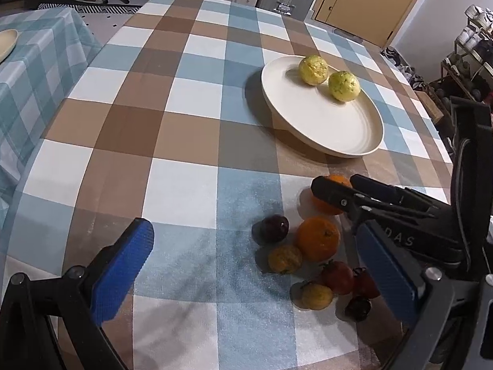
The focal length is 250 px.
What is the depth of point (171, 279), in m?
0.166
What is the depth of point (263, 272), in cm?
19.1
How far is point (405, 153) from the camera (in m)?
0.362
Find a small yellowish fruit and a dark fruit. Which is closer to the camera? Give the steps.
Small yellowish fruit: pixel (343, 84), depth ≈ 34.3 cm
Dark fruit: pixel (275, 228), depth ≈ 19.9 cm
Compare the depths: 19.9 < 34.3
Closer to the camera: dark fruit
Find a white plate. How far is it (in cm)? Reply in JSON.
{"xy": [350, 129], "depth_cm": 34.0}
